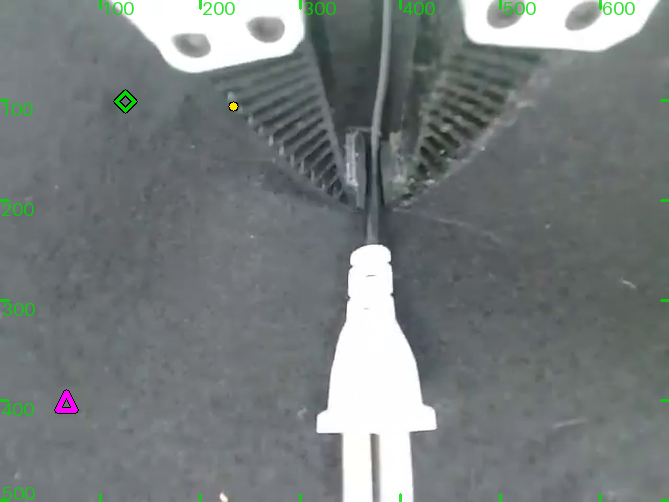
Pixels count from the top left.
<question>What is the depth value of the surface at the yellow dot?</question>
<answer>92 mm</answer>
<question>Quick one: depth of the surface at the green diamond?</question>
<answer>134 mm</answer>
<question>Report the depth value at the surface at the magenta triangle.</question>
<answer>112 mm</answer>
